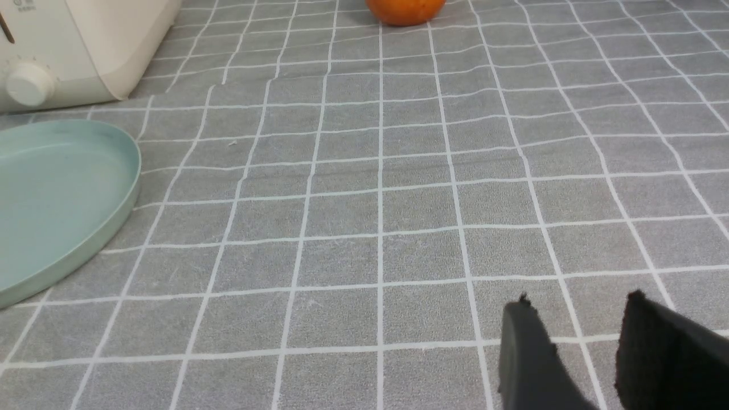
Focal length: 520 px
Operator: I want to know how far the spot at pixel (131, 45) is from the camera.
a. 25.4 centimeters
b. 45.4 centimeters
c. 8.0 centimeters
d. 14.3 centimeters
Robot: b. 45.4 centimeters
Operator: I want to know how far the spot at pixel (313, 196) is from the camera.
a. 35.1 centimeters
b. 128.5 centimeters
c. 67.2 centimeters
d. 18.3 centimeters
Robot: a. 35.1 centimeters
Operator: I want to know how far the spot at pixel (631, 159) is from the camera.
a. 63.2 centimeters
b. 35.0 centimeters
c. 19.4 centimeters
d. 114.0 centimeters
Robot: b. 35.0 centimeters
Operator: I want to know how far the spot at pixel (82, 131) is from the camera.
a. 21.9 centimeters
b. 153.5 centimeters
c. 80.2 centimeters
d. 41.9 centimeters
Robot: d. 41.9 centimeters
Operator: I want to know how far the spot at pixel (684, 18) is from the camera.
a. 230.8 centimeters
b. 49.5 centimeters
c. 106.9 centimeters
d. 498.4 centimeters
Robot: b. 49.5 centimeters
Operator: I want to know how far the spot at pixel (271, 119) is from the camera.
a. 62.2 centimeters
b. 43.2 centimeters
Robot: b. 43.2 centimeters
